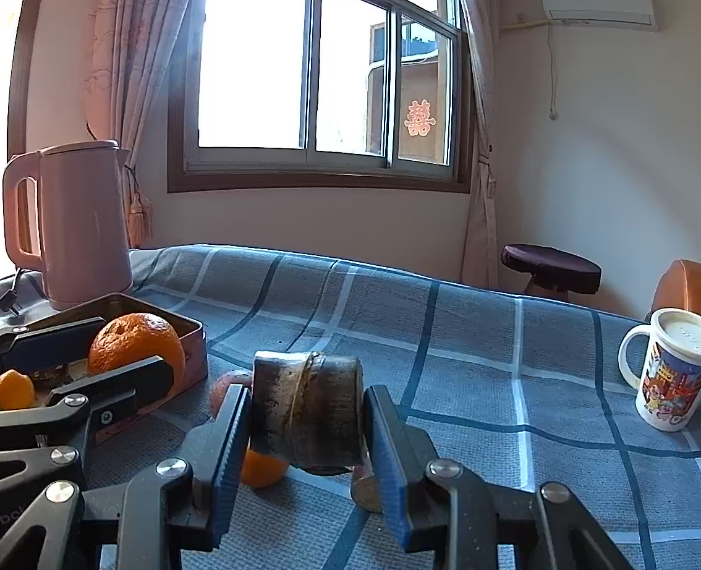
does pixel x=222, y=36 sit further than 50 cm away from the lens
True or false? True
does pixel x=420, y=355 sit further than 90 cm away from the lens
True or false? False
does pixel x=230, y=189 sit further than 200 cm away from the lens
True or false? False
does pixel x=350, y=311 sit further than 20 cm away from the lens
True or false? True
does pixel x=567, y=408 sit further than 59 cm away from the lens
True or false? False
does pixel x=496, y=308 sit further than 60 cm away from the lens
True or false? False
